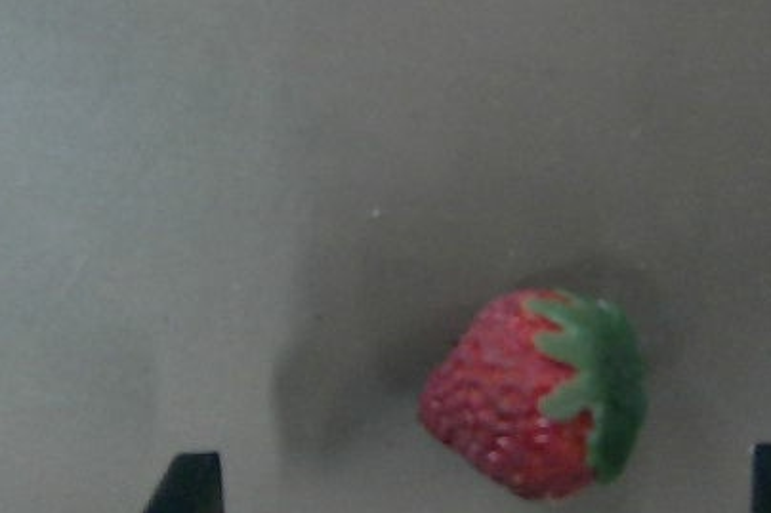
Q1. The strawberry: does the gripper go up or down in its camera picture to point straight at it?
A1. up

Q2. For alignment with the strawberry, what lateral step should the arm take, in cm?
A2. right by 0.6cm

